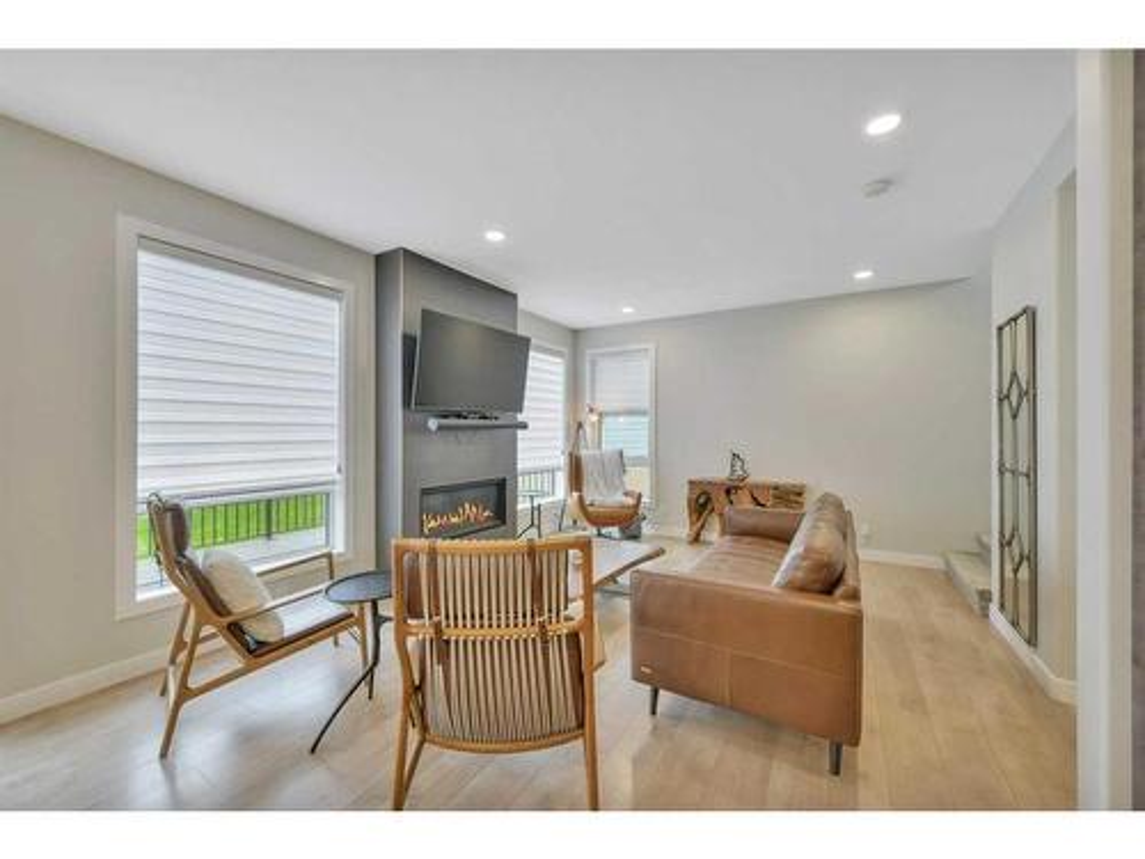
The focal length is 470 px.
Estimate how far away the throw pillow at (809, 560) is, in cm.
171.9
